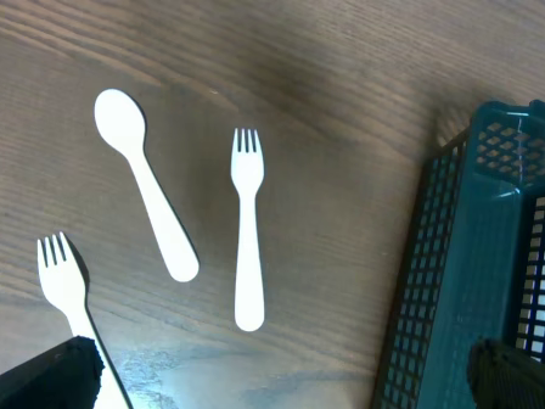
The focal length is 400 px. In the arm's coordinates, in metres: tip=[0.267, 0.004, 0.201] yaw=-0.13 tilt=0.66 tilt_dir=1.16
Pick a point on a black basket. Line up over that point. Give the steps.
Black basket: at (511, 265)
Spot straight below the gripper: (220, 310)
Gap right in the picture ≈ 0.254 m
Gap up in the picture ≈ 0.038 m
Picture right, in the arm's axes = (cos(yaw), sin(yaw)) = (cos(-0.13), sin(-0.13)) = (0.992, -0.130)
Picture up, in the arm's axes = (-sin(yaw), cos(yaw)) = (0.130, 0.992)
Move = gap right * picture right + gap up * picture up = 0.254 * (0.992, -0.130) + 0.038 * (0.130, 0.992) = (0.257, 0.005) m
New position = tip + move = (0.267, 0.004) + (0.257, 0.005) = (0.524, 0.009) m
Distance to move = sqrt(0.257^2 + 0.005^2) = 0.257 m
Lined up already (within 0.02 m)? 0.257 >= 0.02, so no
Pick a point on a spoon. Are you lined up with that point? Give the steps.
Spoon: at (119, 116)
Spot straight below the gripper: (220, 310)
Gap right in the picture ≈ -0.083 m
Gap up in the picture ≈ 0.148 m
Picture right, in the arm's axes = (cos(yaw), sin(yaw)) = (cos(-0.13), sin(-0.13)) = (0.992, -0.130)
Picture up, in the arm's axes = (-sin(yaw), cos(yaw)) = (0.130, 0.992)
Move = gap right * picture right + gap up * picture up = -0.083 * (0.992, -0.130) + 0.148 * (0.130, 0.992) = (-0.063, 0.158) m
New position = tip + move = (0.267, 0.004) + (-0.063, 0.158) = (0.204, 0.162) m
Distance to move = sqrt((-0.063)^2 + 0.158^2) = 0.170 m
Lined up (within 0.02 m)? 0.170 >= 0.02, so no
